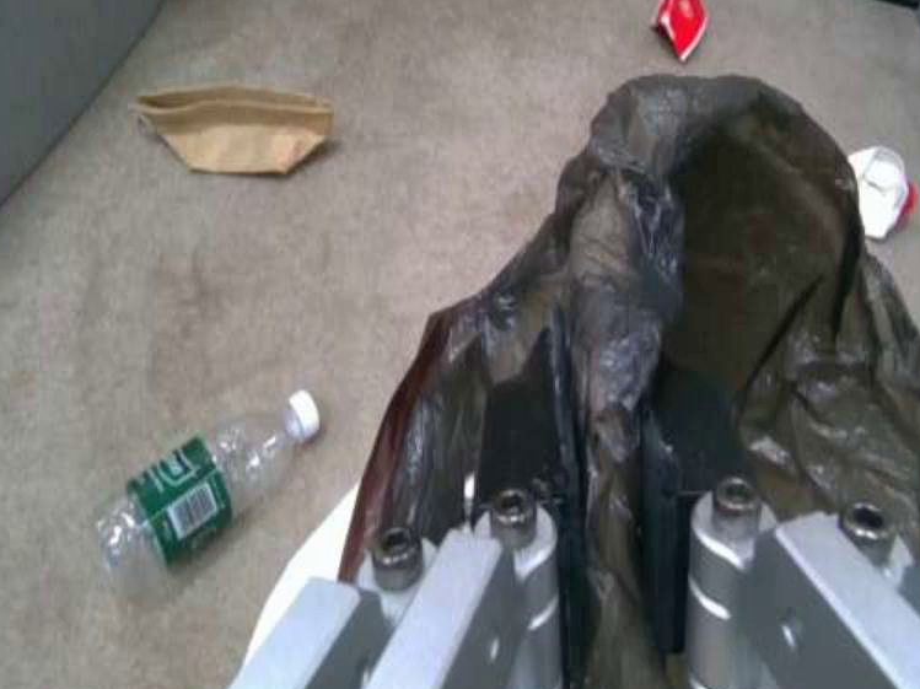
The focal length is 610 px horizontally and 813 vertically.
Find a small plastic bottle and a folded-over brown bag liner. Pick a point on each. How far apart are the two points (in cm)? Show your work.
Small plastic bottle: at (222, 472), depth ~ 49.0 cm
Folded-over brown bag liner: at (227, 128), depth ~ 72.7 cm
Difference across the image ~ 30.1 cm
Depth difference = 72.7 - 49.0 = 23.7 cm
Distance = sqrt(difference across the image**2 + depth difference**2) = sqrt(30.1**2 + 23.7**2) = 38.3 cm
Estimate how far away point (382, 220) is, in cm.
72.8
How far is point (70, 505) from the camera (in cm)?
50.4
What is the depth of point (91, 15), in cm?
70.7
